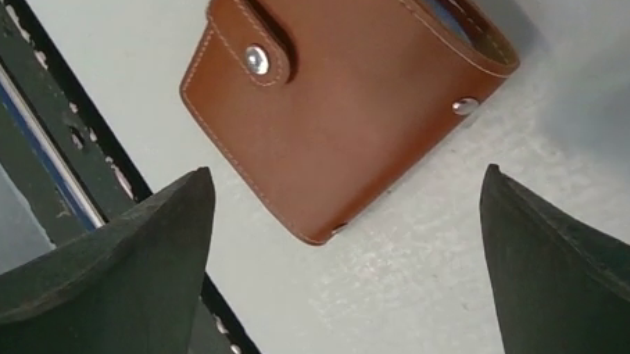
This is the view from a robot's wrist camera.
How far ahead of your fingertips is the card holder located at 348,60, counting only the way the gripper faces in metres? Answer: 0.04 meters
